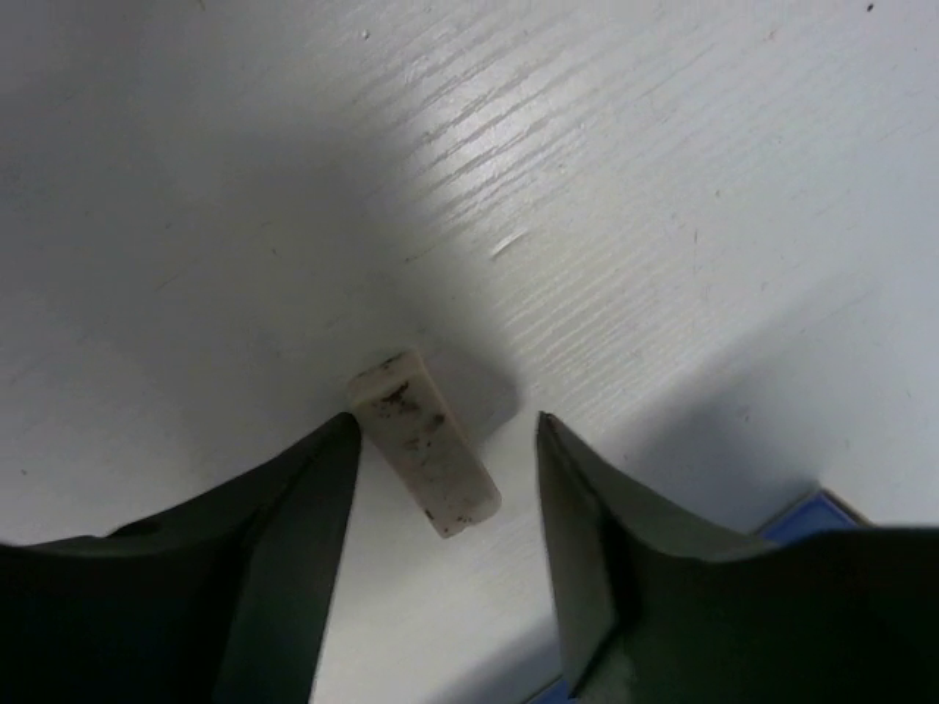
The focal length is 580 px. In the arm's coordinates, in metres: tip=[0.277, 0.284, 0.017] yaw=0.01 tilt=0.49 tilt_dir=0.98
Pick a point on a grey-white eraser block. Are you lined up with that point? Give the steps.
Grey-white eraser block: at (399, 407)
Spot straight below the gripper: (445, 424)
Gap right in the image ~ -0.012 m
Gap up in the image ~ 0.010 m
Image right, in the arm's axes = (cos(yaw), sin(yaw)) = (cos(0.01), sin(0.01)) = (1.000, 0.010)
Image up, in the arm's axes = (-sin(yaw), cos(yaw)) = (-0.010, 1.000)
Move = gap right * image right + gap up * image up = -0.012 * (1.000, 0.010) + 0.010 * (-0.010, 1.000) = (-0.012, 0.010) m
Target = tip + move = (0.277, 0.284) + (-0.012, 0.010) = (0.265, 0.294) m
Length of the move = sqrt((-0.012)**2 + 0.010**2) = 0.016 m
Lined up (within 0.02 m)? 0.016 < 0.02, so yes
